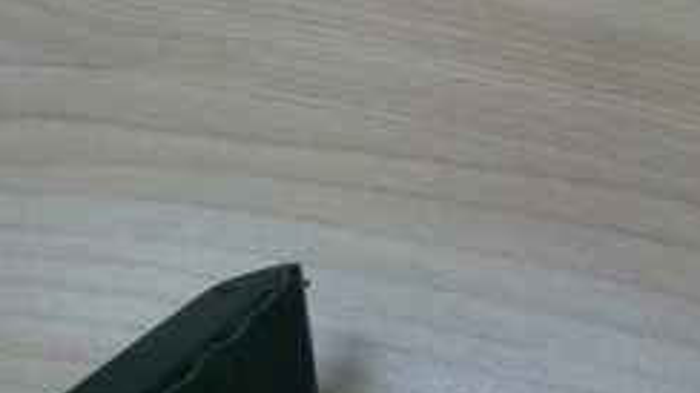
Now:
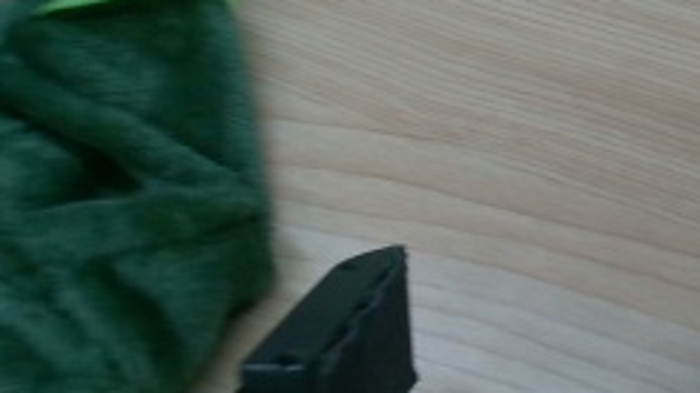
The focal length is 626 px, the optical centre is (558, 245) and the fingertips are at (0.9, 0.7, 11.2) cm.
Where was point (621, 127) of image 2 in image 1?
[344, 26]
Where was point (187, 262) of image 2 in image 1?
out of view
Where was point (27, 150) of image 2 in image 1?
out of view
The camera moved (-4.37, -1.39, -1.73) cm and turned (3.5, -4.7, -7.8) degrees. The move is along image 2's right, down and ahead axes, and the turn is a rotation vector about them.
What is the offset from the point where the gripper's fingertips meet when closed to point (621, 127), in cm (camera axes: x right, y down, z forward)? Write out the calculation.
Same point in image 1: (344, 26)
Lens distortion: small
Without the rotation = (344, 26) rotated by (-3.5, 4.7, 7.8) degrees = (431, 50)
Shift in x = 431 − 621 = -190 px
Pixels from centre = 431 − 558 = -127 px
Depth = (focal length × move right − pixels from centre × move ahead) / shift = (626 × (-4.37) − (-127) × (-1.73)) / (-190) = (-2735.62 − 219.71) / (-190) = -2955.33 / (-190) = 15.6 cm
Right of the camera = (x − centre x) × depth / focal length = (621 − 558) × 15.6 / 626 = 1.6 cm
Down from the camera = (y − centre y) × depth / focal length = (127 − 245) × 15.6 / 626 = -2.9 cm
Offset = (right, down, depth) − fingertips = (1.6, -2.9, 15.6) − (0.9, 0.7, 11.2) = (0.7, -3.6, 4.4) cm
Is that point where the fingertips would close? no
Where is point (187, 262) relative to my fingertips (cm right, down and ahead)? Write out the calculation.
Same point in image 1: out of view, so can't triangulate
Depth by eye ≈ 12.4 cm
Right of the camera = (x − centre x) × depth / focal length = (187 − 558) × 12.4 / 626 = -7.3 cm
Down from the camera = (y − centre y) × depth / focal length = (262 − 245) × 12.4 / 626 = 0.3 cm
Offset = (right, down, depth) − fingertips = (-7.3, 0.3, 12.4) − (0.9, 0.7, 11.2) = (-8.2, -0.4, 1.2) cm
Is that point where the fingertips would close? no
